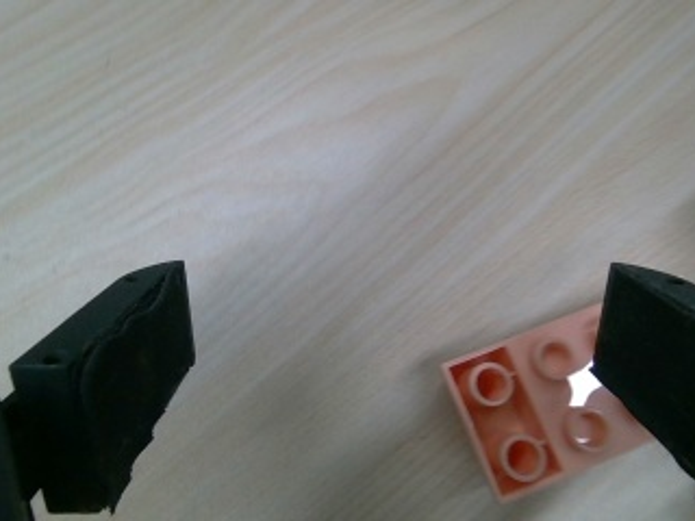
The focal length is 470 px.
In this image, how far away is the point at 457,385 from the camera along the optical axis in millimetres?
121

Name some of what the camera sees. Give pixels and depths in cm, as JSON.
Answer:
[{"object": "salmon brick", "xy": [531, 420], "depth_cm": 11.6}]

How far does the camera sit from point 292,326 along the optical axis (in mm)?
131

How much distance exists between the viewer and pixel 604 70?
15.4 centimetres

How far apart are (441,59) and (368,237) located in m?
0.07

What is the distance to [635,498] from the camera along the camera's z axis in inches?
4.57

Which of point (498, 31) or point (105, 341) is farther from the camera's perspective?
point (498, 31)

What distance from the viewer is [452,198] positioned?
0.464 feet

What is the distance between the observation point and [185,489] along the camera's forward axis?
0.12m

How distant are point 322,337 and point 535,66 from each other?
0.11 m

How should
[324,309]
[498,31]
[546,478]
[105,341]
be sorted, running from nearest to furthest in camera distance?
[105,341]
[546,478]
[324,309]
[498,31]

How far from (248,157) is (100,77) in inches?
2.38

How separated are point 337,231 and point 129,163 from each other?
0.07 metres

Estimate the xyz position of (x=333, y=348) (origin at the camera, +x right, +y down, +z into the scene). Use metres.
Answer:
(-0.004, 0.024, 0.129)

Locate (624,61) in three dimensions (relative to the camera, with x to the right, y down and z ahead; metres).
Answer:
(0.092, -0.066, 0.155)

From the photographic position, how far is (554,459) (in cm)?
11.1

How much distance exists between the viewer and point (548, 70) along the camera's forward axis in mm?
154

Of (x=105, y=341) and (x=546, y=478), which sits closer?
(x=105, y=341)
